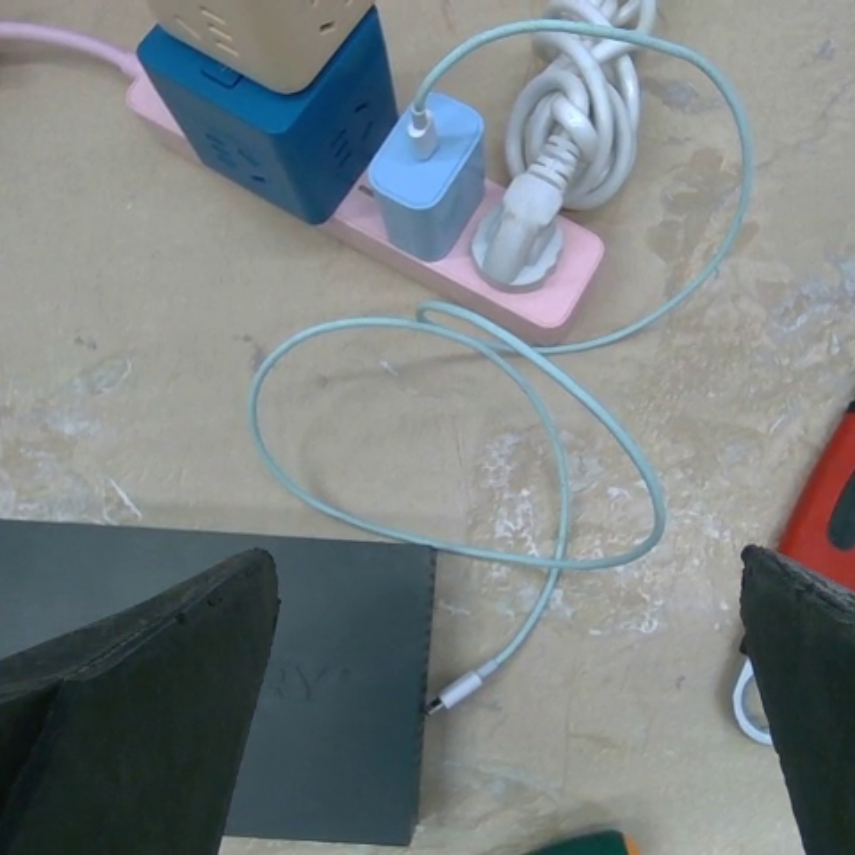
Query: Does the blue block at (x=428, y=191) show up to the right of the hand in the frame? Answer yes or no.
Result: no
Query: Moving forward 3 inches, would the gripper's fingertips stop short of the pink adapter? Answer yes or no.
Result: yes
